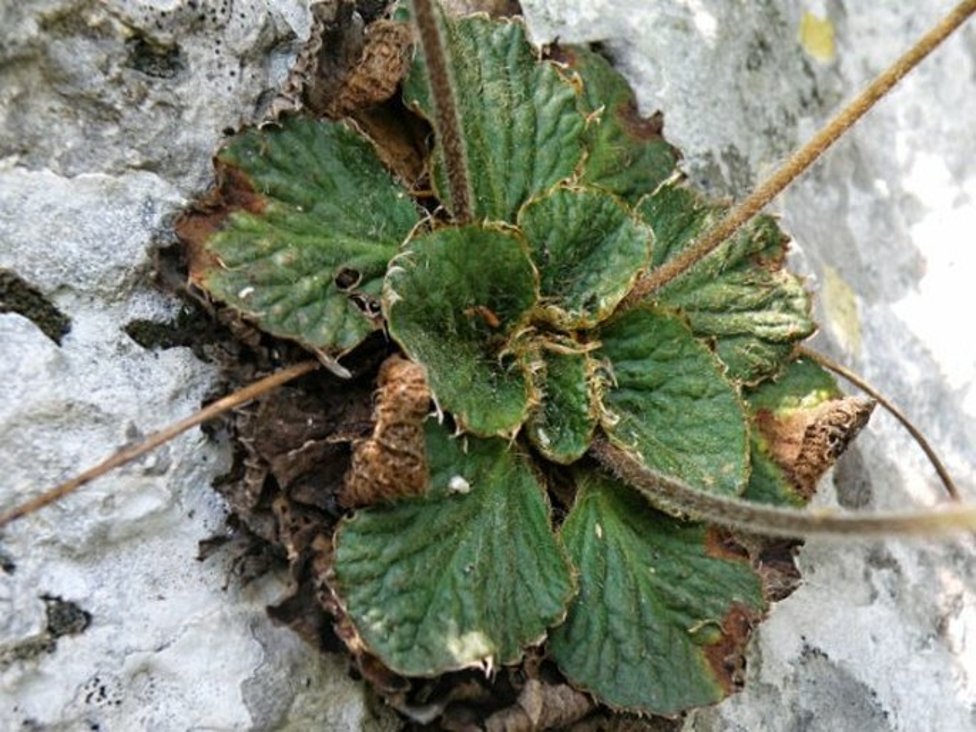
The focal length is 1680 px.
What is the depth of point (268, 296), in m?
0.190
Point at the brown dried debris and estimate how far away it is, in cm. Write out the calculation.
Pixel: (392, 439)
Edge pixels: (375, 502), (412, 362)
Apparent span = sqrt((412 - 375)^2 + (502 - 362)^2) = 145 px
Real span: about 1.6 cm
Depth = focal length * real span / apparent span = 1680 * 1.6 / 145 = 18.5 cm
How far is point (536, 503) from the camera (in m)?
0.197
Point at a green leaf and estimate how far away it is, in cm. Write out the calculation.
Pixel: (455, 564)
Edge pixels: (378, 652), (532, 470)
Apparent span = sqrt((532 - 378)^2 + (652 - 470)^2) = 238 px
Real span: about 2.7 cm
Depth = focal length * real span / apparent span = 1680 * 2.7 / 238 = 19.1 cm
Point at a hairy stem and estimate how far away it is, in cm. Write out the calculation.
Pixel: (891, 412)
Edge pixels: (801, 346), (959, 496)
Apparent span = sqrt((959 - 801)^2 + (496 - 346)^2) = 218 px
Real span: about 2.9 cm
Depth = focal length * real span / apparent span = 1680 * 2.9 / 218 = 22.3 cm
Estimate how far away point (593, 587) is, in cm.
19.8
